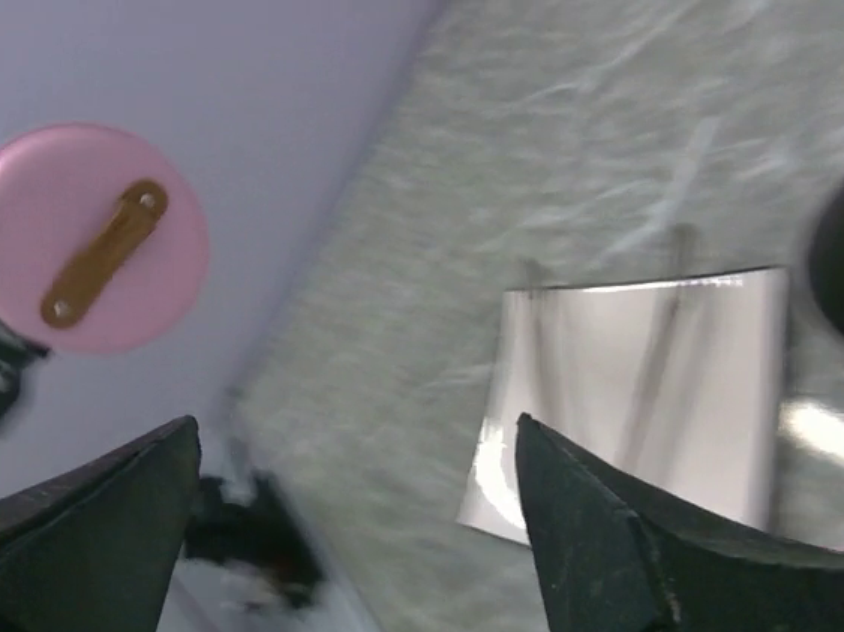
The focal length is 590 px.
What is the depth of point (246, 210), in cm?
82.3
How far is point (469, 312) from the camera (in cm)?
60.0
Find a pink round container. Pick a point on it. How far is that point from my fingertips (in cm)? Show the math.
Where the fingertips would meet: pixel (354, 429), depth ≈ 14.9 cm
Pink round container: pixel (42, 195), depth ≈ 25.7 cm
Ahead = object depth - fingertip depth = 25.7 - 14.9 = 10.8 cm
Right of the fingertips ≈ -14.1 cm
Down from the fingertips ≈ -8.9 cm
Straight-line distance = √(ahead² + right² + down²) = √(10.8² + (-14.1)² + (-8.9)²) = 19.9 cm
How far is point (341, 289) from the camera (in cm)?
78.9
